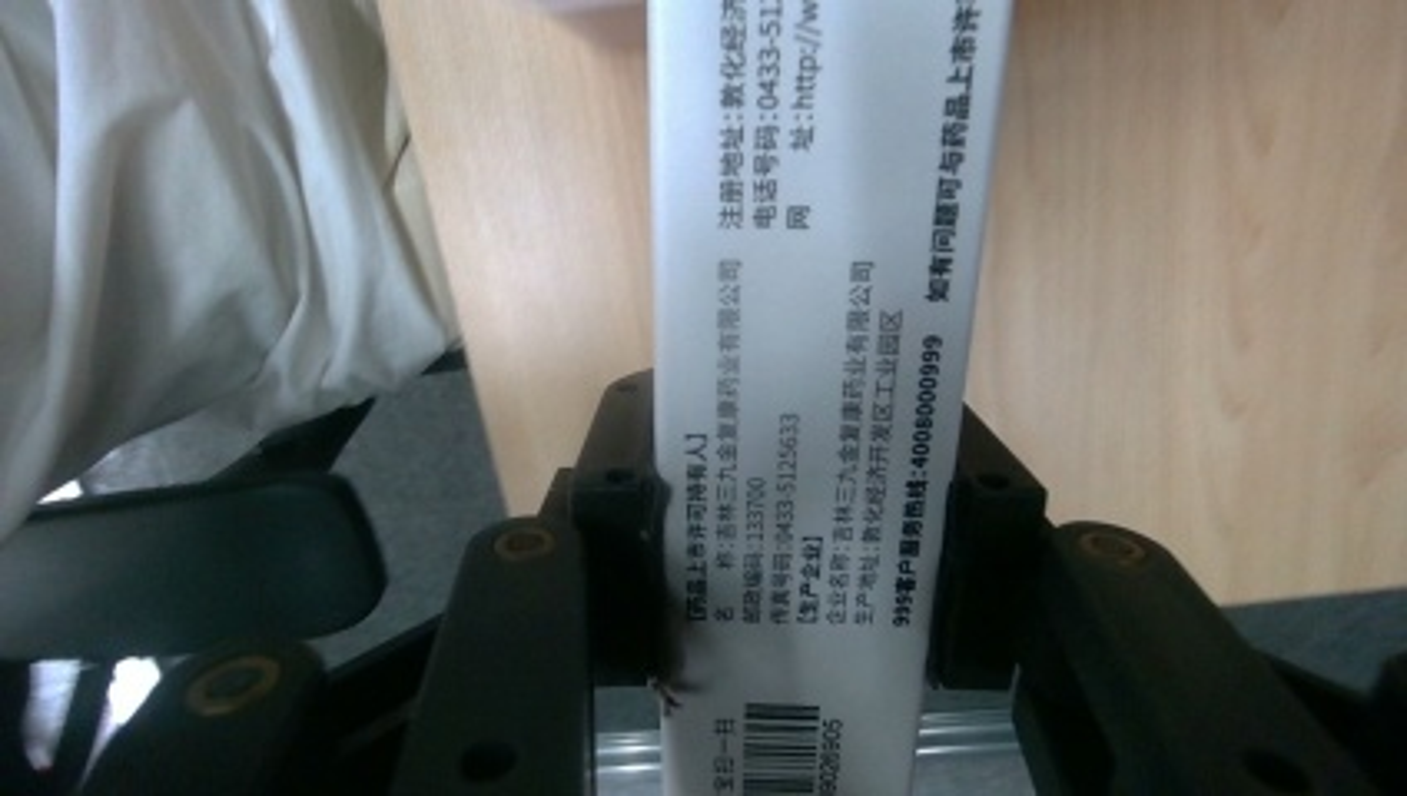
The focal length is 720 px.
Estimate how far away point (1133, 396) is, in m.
0.335
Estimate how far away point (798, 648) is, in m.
0.082
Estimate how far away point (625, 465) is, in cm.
8.0
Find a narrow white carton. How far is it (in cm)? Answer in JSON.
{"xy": [824, 97], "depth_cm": 6.5}
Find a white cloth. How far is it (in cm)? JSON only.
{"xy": [217, 290], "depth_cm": 30.5}
